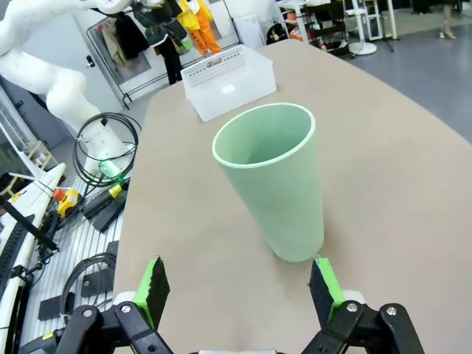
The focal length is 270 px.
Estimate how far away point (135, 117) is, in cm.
327.6
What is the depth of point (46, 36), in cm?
275.8
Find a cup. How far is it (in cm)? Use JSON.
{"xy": [276, 185], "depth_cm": 19.8}
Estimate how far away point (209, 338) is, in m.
0.262
